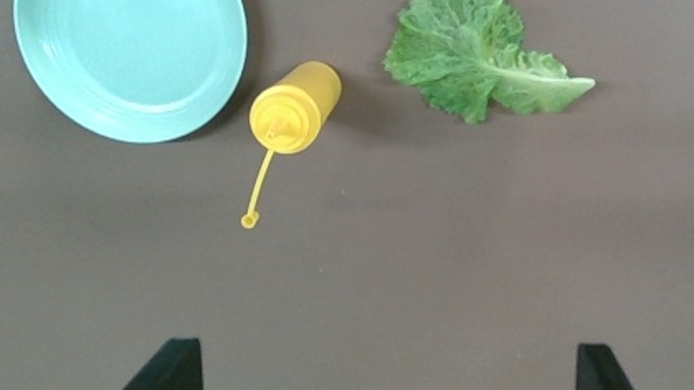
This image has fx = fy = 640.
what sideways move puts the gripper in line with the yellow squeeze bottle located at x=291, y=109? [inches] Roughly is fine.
Relative to the jaws, the side-to-side position of the yellow squeeze bottle located at x=291, y=109 is 3 inches to the left.

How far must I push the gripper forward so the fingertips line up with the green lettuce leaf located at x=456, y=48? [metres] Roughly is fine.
Moving straight along its axis, the tool tip reaches the level of the green lettuce leaf located at x=456, y=48 after 0.39 metres.

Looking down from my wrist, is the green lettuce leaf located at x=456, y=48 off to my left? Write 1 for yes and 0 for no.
0

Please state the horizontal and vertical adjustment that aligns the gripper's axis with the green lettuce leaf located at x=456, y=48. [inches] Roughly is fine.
Aligning the claw with the green lettuce leaf located at x=456, y=48 in the end effector's frame takes 1 inch to the right and 3 inches up.

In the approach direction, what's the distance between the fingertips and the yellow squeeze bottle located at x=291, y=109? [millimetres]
The yellow squeeze bottle located at x=291, y=109 lies ahead of the gripper tips, along the gripper axis, by 265 millimetres.

